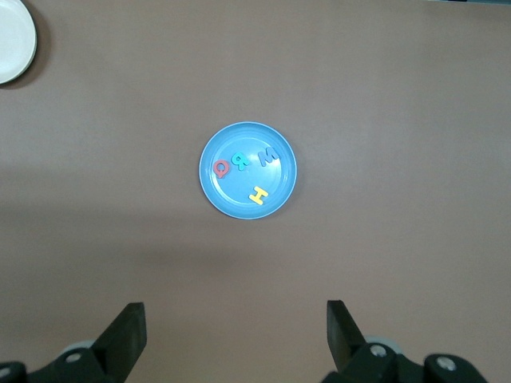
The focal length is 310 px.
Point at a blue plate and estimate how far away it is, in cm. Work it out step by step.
Position in the image: (247, 167)
Edges: (199, 170), (296, 170)
Size in pixels = 296 - 199 = 97 px
True size ≈ 19.7 cm
Distance = focal length · true size / size in pixels = 310 · 19.7 / 97 = 63.0 cm
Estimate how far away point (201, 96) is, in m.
0.64
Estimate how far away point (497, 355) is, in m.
0.66
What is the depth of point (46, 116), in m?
0.65
